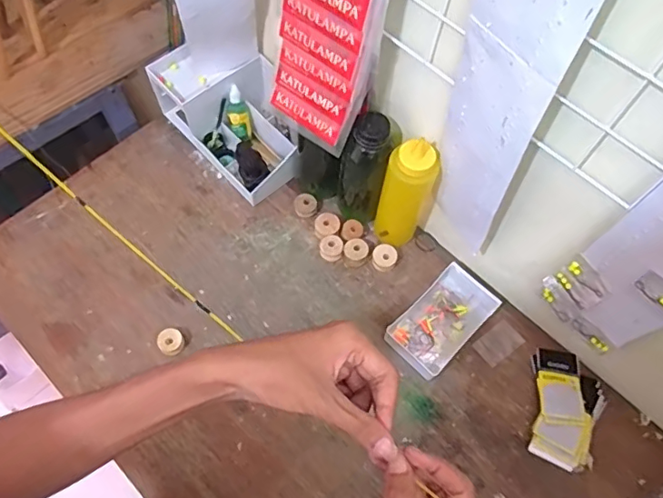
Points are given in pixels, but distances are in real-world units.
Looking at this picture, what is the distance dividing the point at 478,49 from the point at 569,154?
0.13 metres

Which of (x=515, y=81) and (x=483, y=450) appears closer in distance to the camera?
(x=515, y=81)

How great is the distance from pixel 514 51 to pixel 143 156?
571mm

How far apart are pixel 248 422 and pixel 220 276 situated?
19.7 cm

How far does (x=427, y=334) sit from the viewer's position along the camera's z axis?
68.6 cm

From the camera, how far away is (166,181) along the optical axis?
2.567 feet

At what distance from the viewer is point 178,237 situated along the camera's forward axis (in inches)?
29.45

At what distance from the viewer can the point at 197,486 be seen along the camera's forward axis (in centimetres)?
61.3

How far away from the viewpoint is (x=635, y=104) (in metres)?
0.41

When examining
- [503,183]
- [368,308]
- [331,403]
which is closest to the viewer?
[331,403]

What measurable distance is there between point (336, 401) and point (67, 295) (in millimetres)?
501

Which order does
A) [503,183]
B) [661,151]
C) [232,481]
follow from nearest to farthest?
1. [661,151]
2. [503,183]
3. [232,481]

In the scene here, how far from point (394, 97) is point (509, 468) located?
46.4cm

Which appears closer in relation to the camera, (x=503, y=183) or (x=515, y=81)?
(x=515, y=81)

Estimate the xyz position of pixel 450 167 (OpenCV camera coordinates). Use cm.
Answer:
(13.6, -9.3, 60.7)

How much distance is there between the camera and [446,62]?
518 millimetres

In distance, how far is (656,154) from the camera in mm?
413

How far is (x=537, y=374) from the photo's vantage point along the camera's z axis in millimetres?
673

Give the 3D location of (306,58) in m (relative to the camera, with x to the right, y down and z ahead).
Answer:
(-0.027, -0.205, 0.570)

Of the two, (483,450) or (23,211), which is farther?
(23,211)

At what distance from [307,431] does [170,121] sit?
0.51 metres

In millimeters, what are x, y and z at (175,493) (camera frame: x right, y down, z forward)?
(-180, 283, 610)

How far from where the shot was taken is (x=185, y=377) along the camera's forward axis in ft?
1.19
